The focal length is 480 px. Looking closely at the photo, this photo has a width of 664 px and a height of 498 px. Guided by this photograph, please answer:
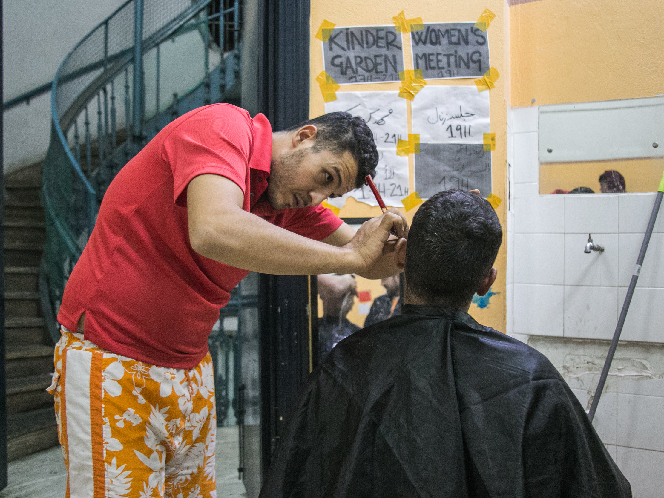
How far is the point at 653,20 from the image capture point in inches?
76.7

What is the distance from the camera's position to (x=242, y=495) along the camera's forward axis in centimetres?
237

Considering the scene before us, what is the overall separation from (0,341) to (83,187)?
1458 mm

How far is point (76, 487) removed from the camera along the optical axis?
1.06 metres

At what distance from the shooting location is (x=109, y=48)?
461 centimetres

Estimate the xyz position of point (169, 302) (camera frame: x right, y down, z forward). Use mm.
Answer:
(-372, 122, 1096)

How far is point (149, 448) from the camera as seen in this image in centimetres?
108

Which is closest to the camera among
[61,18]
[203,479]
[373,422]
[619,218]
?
[373,422]

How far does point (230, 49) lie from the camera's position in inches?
223

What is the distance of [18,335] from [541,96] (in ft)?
12.0

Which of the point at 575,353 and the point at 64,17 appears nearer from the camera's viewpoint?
the point at 575,353

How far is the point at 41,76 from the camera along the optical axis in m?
4.83

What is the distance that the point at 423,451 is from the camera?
3.02 ft

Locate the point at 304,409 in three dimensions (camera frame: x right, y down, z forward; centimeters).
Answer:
(-6, 36, 106)

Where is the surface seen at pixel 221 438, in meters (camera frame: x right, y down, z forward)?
(-0.73, 1.25, 3.16)

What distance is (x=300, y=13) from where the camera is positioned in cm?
174

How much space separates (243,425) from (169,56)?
4428 millimetres

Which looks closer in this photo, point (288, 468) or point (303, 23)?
point (288, 468)

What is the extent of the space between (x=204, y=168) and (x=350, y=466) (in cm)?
65

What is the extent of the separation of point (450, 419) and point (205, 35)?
4.70 meters

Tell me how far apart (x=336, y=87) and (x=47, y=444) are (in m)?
2.76

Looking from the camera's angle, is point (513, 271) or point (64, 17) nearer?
point (513, 271)

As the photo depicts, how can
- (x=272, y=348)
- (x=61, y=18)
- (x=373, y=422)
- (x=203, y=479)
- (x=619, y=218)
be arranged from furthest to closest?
(x=61, y=18)
(x=619, y=218)
(x=272, y=348)
(x=203, y=479)
(x=373, y=422)
